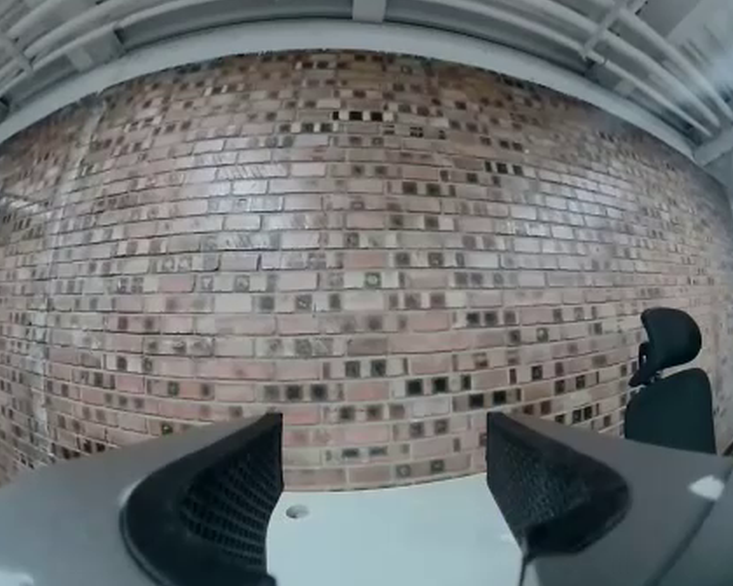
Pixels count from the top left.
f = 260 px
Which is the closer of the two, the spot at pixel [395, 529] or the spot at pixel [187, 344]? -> The spot at pixel [395, 529].
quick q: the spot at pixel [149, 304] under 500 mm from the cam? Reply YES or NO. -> NO.
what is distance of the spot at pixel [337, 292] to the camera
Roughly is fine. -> About 699 mm.
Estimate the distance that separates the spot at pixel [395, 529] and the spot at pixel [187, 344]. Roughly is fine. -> About 685 mm.
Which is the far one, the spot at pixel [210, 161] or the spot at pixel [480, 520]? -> The spot at pixel [210, 161].
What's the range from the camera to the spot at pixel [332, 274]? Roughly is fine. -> About 705 mm.
